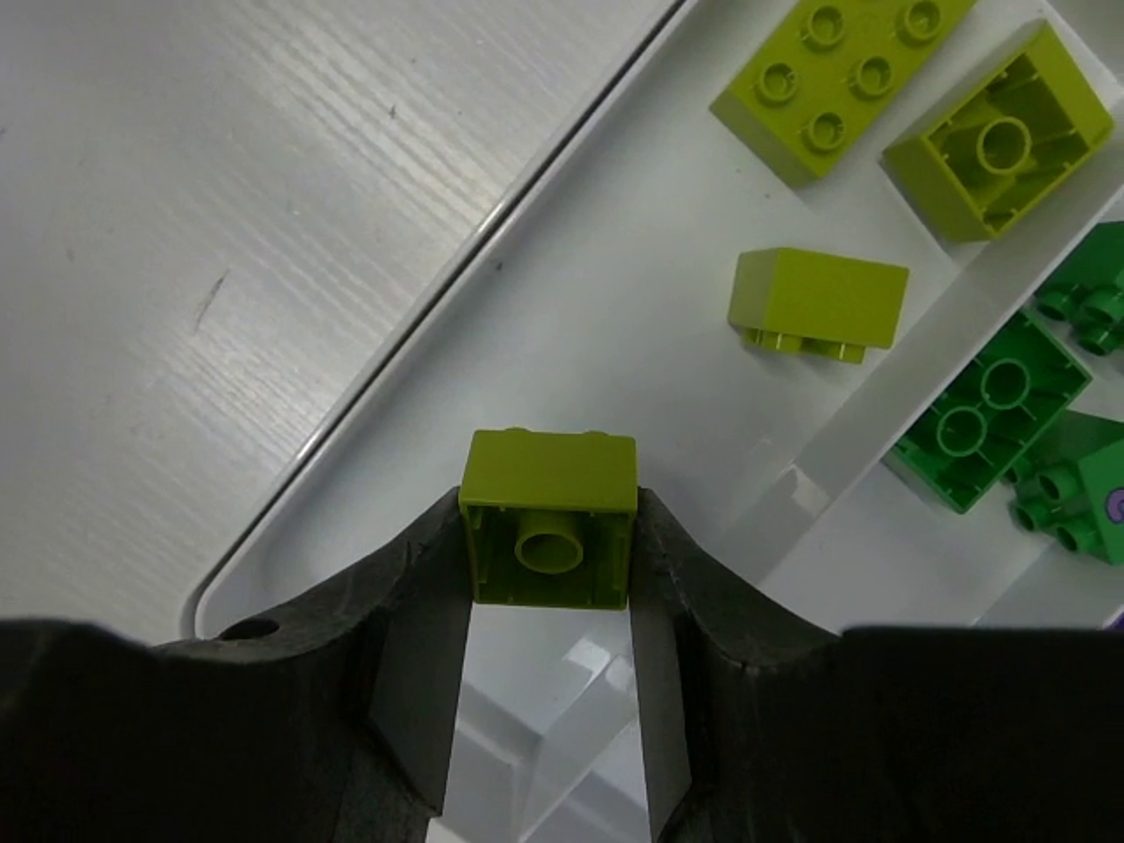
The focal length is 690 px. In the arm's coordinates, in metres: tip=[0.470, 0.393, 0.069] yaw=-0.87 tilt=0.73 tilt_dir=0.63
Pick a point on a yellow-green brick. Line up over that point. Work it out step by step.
Yellow-green brick: pixel (548, 541)
Where the gripper would land: (551, 503)
Error right in the picture ≈ 0.000 m
Error up in the picture ≈ -0.004 m
Picture right, in the arm's axes = (cos(yaw), sin(yaw)) = (cos(-0.87), sin(-0.87)) = (0.645, -0.764)
Picture up, in the arm's axes = (-sin(yaw), cos(yaw)) = (0.764, 0.645)
Move = error right · picture right + error up · picture up = 0.000 · (0.645, -0.764) + (-0.004) · (0.764, 0.645) = (-0.003, -0.003) m
Goal = tip + move = (0.470, 0.393) + (-0.003, -0.003) = (0.467, 0.390) m
Distance to move = √((-0.003)² + (-0.003)²) = 0.004 m
Lined up to begin with (within 0.02 m)? 0.004 < 0.02, so yes
